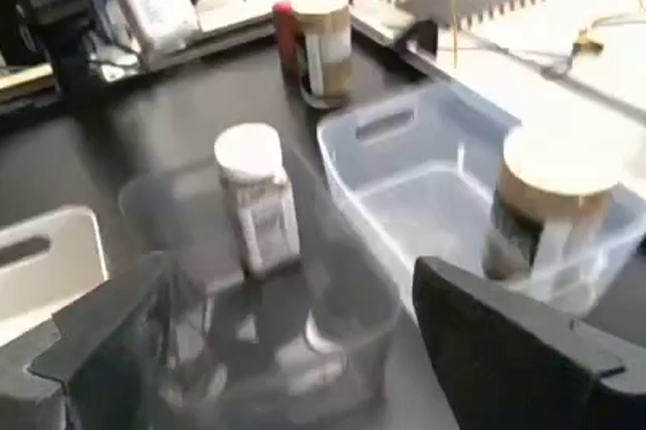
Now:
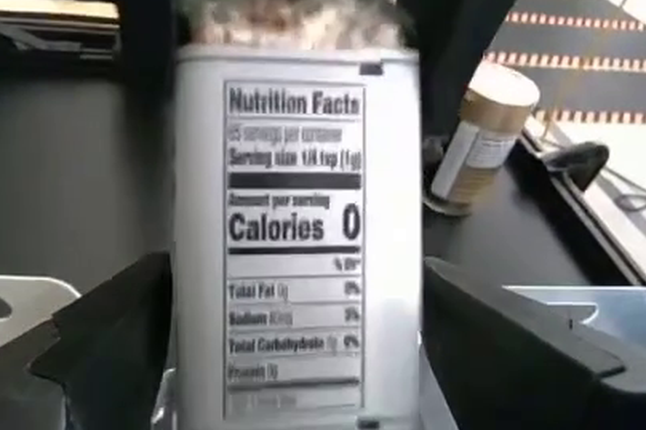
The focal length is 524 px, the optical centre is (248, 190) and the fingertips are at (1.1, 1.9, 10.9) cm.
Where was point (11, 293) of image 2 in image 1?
[47, 229]
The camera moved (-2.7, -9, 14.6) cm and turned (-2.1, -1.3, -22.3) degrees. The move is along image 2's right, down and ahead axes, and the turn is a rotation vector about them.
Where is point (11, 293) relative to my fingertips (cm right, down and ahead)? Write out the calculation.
In image 1: (47, 229)
Lens distortion: small
Corrected for the turn = (47, 229) rotated by (2.1, 1.3, 22.3) degrees = (64, 134)
Shift in y = 134 - 293 = -159 px
Pixels from centre = 134 - 190 = -56 px
Depth = (focal length * move down - pixels from centre * move ahead) / shift = (524 * (-9) - (-56) * 14.6) / (-159) = (-4716 - (-817.6)) / (-159) = -3898.4 / (-159) = 24.5 cm
Right of the camera = (x - centre x) * depth / focal length = (11 - 248) * 24.5 / 524 = -11.1 cm
Down from the camera = (y - centre y) * depth / focal length = (293 - 190) * 24.5 / 524 = 4.8 cm
From the fingertips = (right, down, depth) - fingertips = (-11.1, 4.8, 24.5) - (1.1, 1.9, 10.9) = (-12.2, 2.9, 13.6) cm
If I closed now, would that point be between the fingertips? no
